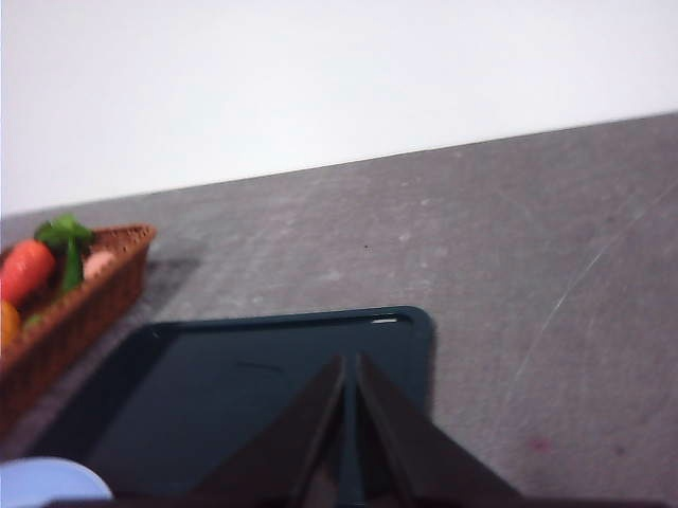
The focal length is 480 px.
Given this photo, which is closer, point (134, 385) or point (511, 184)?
point (134, 385)

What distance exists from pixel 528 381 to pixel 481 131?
1.557ft

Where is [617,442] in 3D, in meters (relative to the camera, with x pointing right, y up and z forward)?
(0.135, -0.095, 0.240)

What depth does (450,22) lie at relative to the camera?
2.036 ft

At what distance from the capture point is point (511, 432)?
25.9 cm

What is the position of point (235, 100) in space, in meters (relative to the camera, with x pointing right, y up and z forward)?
(-0.170, 0.232, 0.729)

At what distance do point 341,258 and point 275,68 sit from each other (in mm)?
364

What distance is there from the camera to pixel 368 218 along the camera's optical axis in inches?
21.48

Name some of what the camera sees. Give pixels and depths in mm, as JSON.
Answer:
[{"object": "light blue plate", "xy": [49, 483], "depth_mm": 281}, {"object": "flat black tray", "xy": [244, 396], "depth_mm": 328}]

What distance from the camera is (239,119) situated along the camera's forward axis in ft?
2.44

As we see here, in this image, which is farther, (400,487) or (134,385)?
(134,385)

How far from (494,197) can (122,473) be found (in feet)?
1.38

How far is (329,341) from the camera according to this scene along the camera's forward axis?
35.9 centimetres

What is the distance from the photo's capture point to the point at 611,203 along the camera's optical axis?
17.69 inches

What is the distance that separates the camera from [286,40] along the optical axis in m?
0.67

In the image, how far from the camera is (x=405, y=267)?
0.43 m

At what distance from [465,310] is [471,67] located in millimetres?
415

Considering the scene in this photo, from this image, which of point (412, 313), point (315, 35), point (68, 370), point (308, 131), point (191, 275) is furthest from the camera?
point (308, 131)
